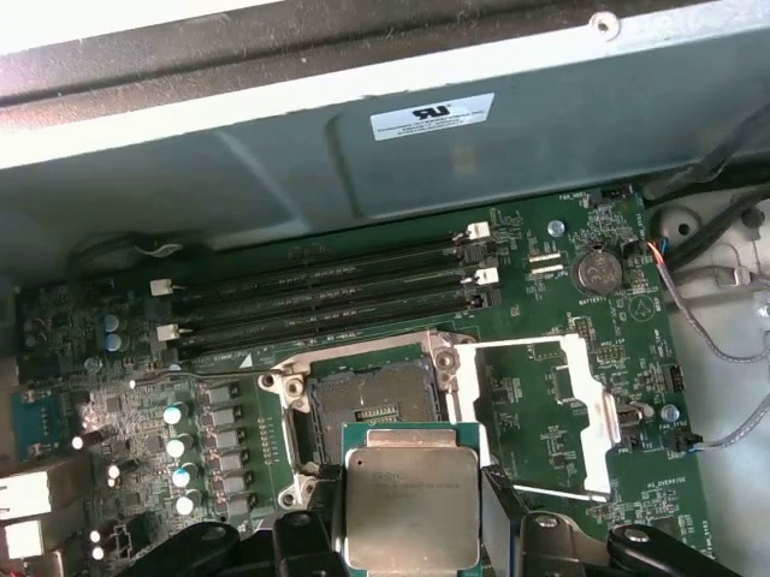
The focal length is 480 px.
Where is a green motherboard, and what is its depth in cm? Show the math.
Pixel: (522, 271)
Endpoints: (92, 457), (677, 367)
Apparent size = sqrt((677 - 92)**2 + (457 - 367)**2) = 592 px
True size ~ 27.7 cm
Distance = focal length * true size / apparent size = 480 * 27.7 / 592 = 22.5 cm
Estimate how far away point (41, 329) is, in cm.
22.6
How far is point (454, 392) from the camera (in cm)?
21.5
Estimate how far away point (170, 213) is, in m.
0.17
